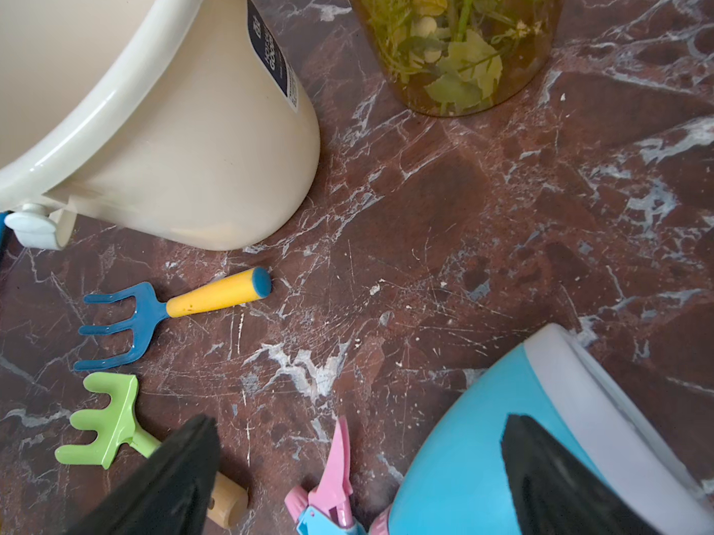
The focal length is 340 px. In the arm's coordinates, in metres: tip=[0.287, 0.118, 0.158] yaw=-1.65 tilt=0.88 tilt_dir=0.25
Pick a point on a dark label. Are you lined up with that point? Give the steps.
Dark label: at (263, 42)
Spot straight below the gripper: (444, 395)
Offset right in the picture ≈ -0.078 m
Offset up in the picture ≈ 0.194 m
Picture right, in the arm's axes = (cos(yaw), sin(yaw)) = (cos(-1.65), sin(-1.65)) = (-0.079, -0.997)
Picture up, in the arm's axes = (-sin(yaw), cos(yaw)) = (0.997, -0.079)
Move = offset right × picture right + offset up × picture up = -0.078 × (-0.079, -0.997) + 0.194 × (0.997, -0.079) = (0.200, 0.062) m
Goal = tip + move = (0.287, 0.118) + (0.200, 0.062) = (0.487, 0.180) m
Length of the move = √(0.200² + 0.062²) = 0.209 m
Lined up (within 0.02 m)? 0.209 ≥ 0.02, so no
